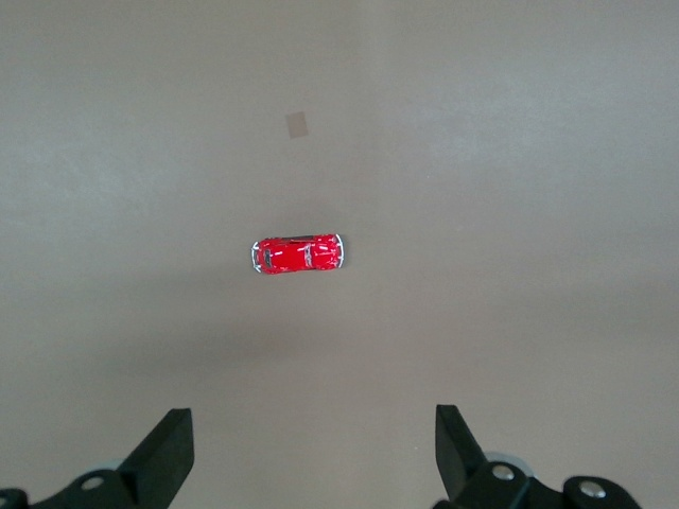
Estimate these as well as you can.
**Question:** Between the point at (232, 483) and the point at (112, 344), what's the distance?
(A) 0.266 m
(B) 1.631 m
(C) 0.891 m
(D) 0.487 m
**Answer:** A

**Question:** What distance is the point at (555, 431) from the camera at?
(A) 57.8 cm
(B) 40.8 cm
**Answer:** A

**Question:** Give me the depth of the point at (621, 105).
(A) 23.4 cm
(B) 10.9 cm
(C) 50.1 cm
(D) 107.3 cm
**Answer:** C

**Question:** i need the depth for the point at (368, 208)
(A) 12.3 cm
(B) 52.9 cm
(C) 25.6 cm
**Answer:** B

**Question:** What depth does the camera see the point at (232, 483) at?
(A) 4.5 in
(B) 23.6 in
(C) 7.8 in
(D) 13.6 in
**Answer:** B

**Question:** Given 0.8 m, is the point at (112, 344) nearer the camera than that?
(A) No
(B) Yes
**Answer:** B

